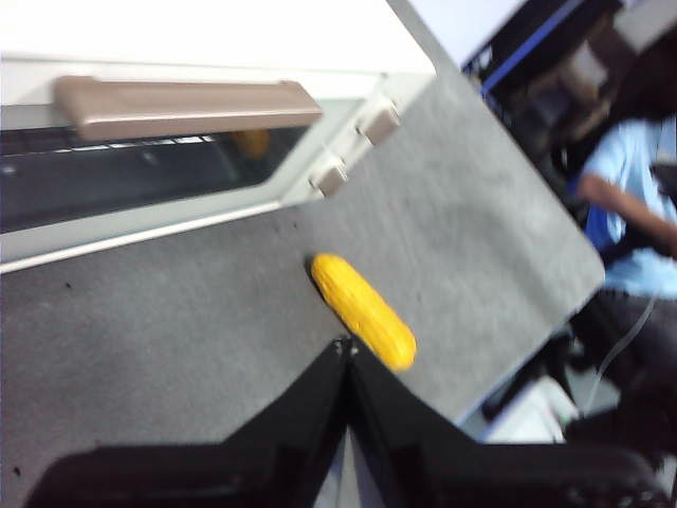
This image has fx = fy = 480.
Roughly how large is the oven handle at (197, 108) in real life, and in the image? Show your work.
Real size ≈ 12.9 cm
Endpoints: (61, 108), (319, 108)
Size in pixels = 319 - 61 = 258 px
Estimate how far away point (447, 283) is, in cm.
58.5
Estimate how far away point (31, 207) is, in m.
0.275
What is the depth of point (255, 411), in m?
0.365
